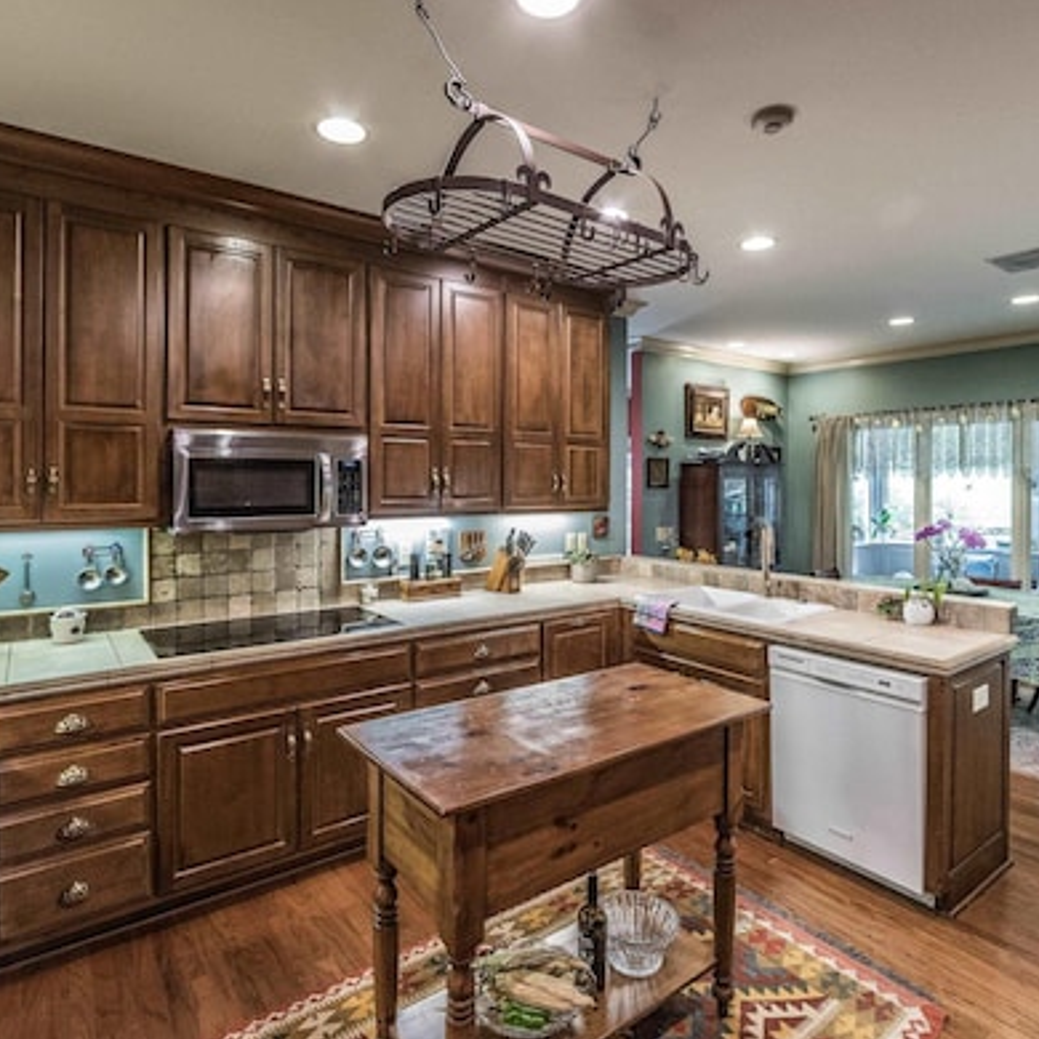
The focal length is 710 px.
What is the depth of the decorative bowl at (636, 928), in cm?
209.6
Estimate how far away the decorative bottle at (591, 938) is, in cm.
196.5
